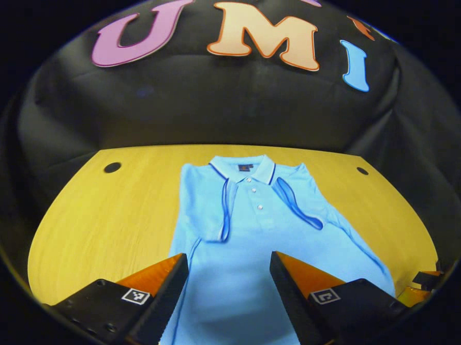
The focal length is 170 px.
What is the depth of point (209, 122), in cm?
43.8
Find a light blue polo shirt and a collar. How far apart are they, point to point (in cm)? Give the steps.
Light blue polo shirt: at (257, 210), depth ≈ 27.9 cm
Collar: at (223, 164), depth ≈ 36.7 cm
Offset in the image plane ≈ 12.4 cm
Depth offset = 36.7 - 27.9 = 8.8 cm
Distance = sqrt(offset in the image plane^2 + depth offset^2) = sqrt(12.4^2 + 8.8^2) = 15.2 cm
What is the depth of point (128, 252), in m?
0.193
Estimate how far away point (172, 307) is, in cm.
8.0
